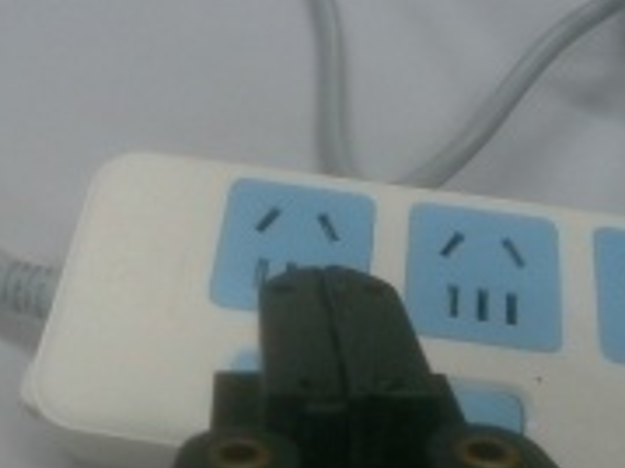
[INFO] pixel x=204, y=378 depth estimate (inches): 6.0
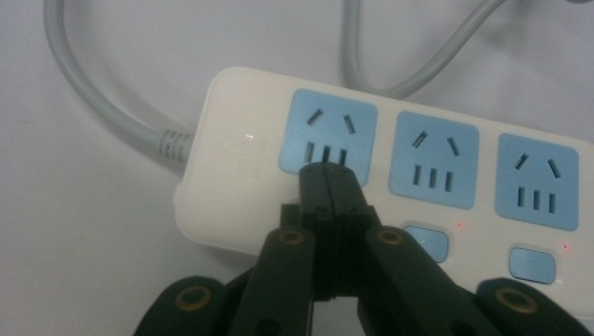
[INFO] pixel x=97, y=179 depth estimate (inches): 5.4
